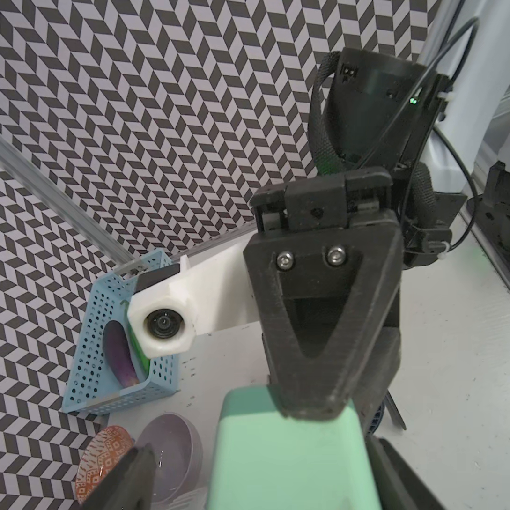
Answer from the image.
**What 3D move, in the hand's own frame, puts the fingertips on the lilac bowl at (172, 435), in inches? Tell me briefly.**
Go 3.1 in left, 13.6 in down and 10.5 in forward.

